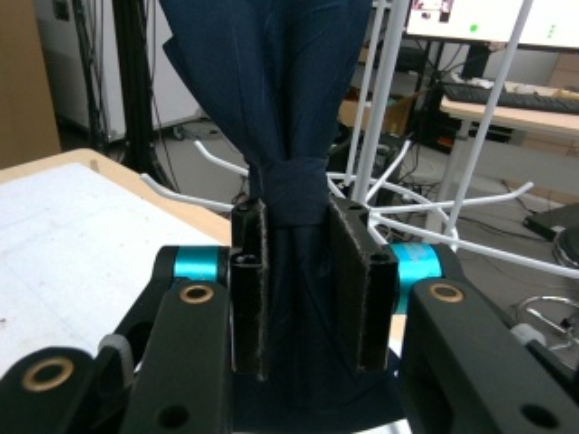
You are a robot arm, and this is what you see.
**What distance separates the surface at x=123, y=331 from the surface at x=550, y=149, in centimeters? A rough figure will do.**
approx. 188 cm

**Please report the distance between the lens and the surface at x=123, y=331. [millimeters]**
approx. 68 mm

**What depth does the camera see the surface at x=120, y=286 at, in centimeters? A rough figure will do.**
approx. 42 cm

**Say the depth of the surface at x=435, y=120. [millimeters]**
approx. 2508 mm

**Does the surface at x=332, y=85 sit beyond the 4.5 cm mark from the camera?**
yes

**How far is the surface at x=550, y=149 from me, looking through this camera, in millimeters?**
approx. 1607 mm

